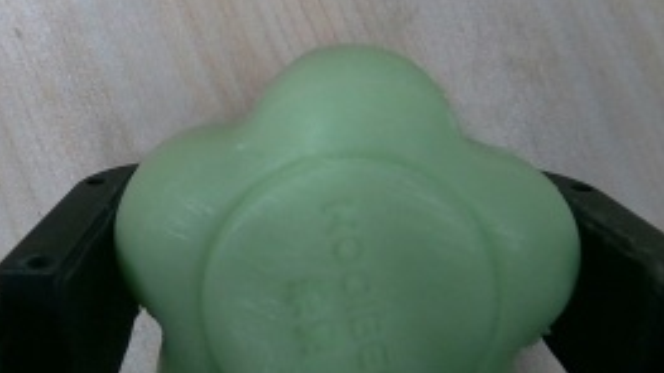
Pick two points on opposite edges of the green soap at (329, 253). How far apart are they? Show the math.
Real size ≈ 5.9 cm
Edge pixels: (119, 253), (576, 253)
Size in the image = 576 - 119 = 457 px
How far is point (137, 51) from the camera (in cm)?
10.2
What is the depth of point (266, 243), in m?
0.062
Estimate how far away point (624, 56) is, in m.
0.102
